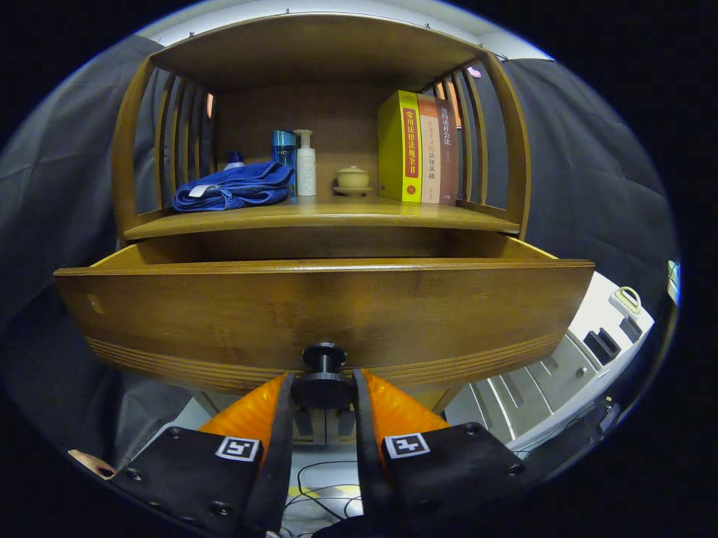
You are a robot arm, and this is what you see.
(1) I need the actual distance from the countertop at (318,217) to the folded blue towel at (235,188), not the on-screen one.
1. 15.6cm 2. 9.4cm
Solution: 1
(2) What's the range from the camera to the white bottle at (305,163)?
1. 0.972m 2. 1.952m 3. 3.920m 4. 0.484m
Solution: 4
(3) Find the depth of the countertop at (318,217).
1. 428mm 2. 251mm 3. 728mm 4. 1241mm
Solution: 2
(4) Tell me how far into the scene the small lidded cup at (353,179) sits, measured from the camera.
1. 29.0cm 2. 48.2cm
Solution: 2
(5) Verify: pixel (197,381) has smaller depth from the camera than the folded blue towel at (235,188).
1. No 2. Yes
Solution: 2
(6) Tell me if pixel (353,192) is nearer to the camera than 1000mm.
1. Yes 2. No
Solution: 1
